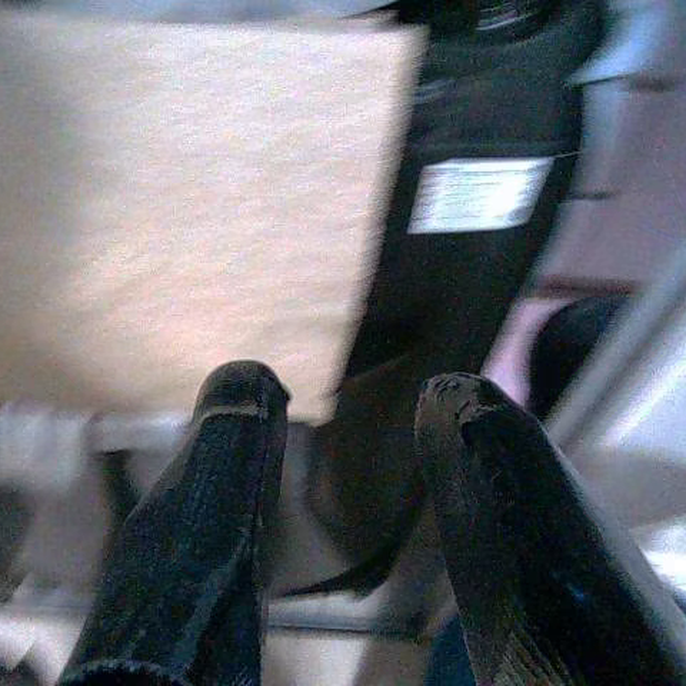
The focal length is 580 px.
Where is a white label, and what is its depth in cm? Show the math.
Location: (476, 195)
Endpoints: (415, 197), (539, 193)
Size in the image = sqrt((539 - 415)**2 + (197 - 193)**2) = 124 px
Actual size ~ 7.0 cm
Distance = focal length * actual size / size in the image = 580 * 7.0 / 124 = 32.7 cm
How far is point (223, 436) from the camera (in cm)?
7.2
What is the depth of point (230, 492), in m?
0.064
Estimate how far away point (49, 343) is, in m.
0.366
